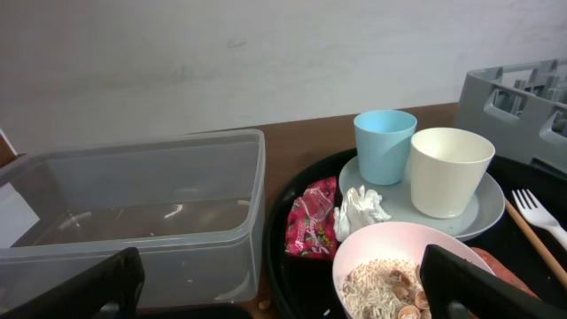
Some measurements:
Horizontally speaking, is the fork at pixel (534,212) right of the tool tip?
Yep

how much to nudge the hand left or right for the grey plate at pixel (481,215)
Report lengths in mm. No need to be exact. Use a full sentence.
The left/right gap between the gripper fingers and the grey plate at pixel (481,215) measures 225 millimeters to the right.

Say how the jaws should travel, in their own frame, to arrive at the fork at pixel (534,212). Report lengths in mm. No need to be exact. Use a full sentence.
The gripper should go 275 millimeters to the right, 116 millimeters down and 184 millimeters forward.

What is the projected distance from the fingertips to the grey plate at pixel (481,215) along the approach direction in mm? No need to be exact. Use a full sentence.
The remaining forward travel before the fingers are even with the grey plate at pixel (481,215) is 193 millimeters.

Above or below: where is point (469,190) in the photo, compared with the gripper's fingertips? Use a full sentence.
In the photo, point (469,190) is above the gripper's fingertips.

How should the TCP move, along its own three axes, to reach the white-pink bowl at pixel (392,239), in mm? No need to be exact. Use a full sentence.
You'd move 100 millimeters to the right, 109 millimeters down and 133 millimeters forward.

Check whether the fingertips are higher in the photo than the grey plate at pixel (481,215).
Nope.

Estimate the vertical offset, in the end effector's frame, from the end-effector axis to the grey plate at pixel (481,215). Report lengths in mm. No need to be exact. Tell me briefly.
Shift 127 millimeters down.

